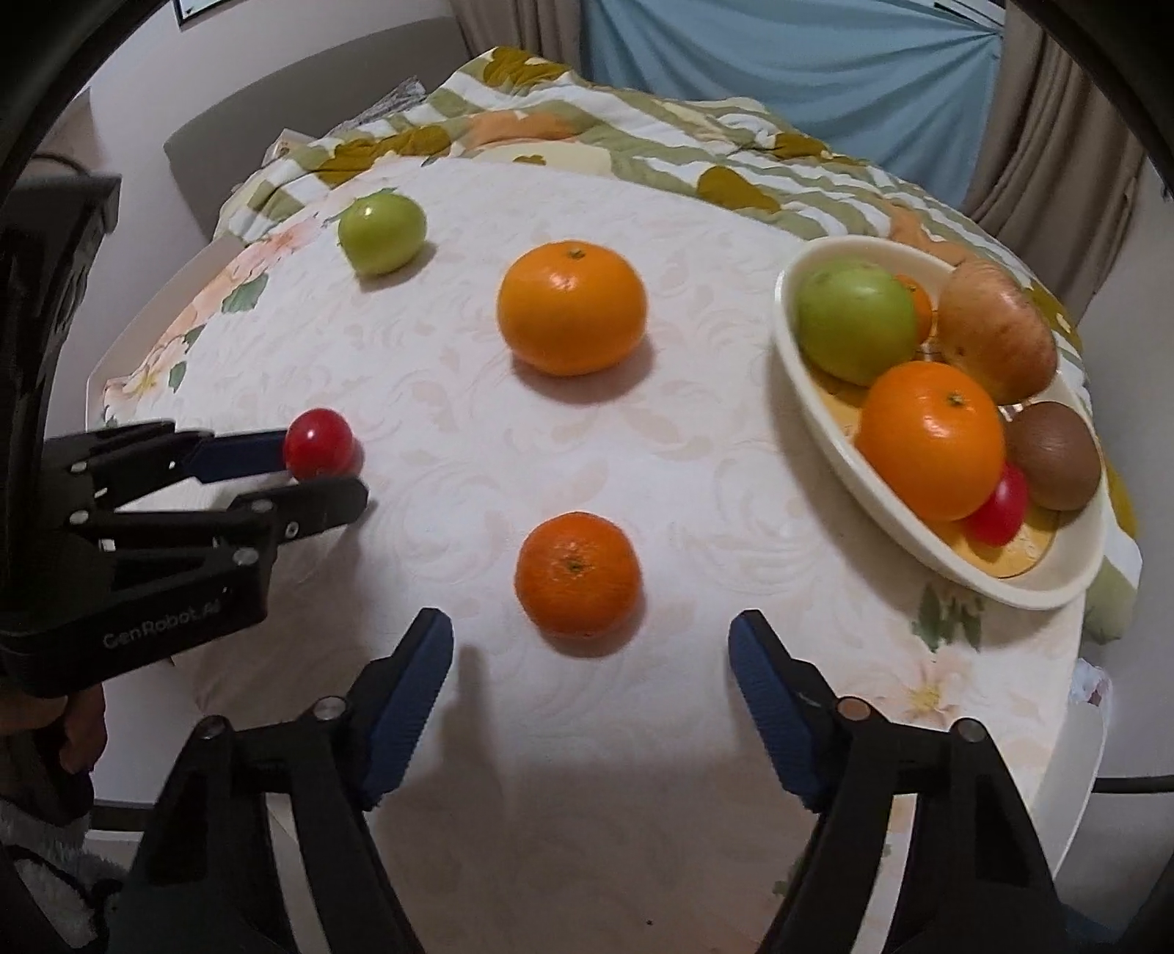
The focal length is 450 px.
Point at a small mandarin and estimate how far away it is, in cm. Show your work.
Position in the image: (577, 573)
Edge pixels: (551, 518), (602, 636)
Span in the image = sqrt((602 - 551)^2 + (636 - 518)^2) = 129 px
True span ≈ 3.5 cm
Depth = focal length * true span / span in the image = 450 * 3.5 / 129 = 12.2 cm
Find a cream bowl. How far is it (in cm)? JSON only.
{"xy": [829, 434], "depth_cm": 11.9}
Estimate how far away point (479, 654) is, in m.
0.131
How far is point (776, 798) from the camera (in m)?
0.105
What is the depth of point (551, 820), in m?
0.107
